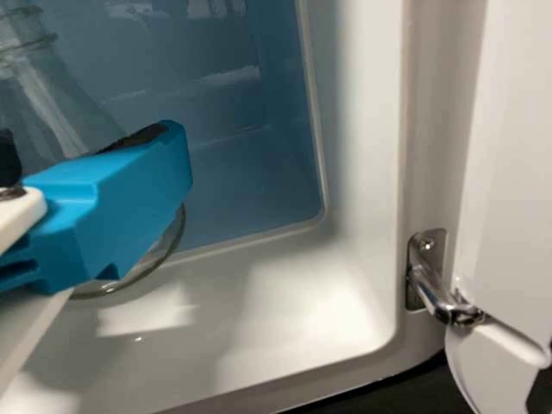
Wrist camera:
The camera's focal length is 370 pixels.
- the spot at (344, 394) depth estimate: 15.5 centimetres
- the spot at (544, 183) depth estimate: 7.5 centimetres
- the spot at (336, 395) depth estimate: 15.6 centimetres
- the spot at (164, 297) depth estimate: 17.8 centimetres
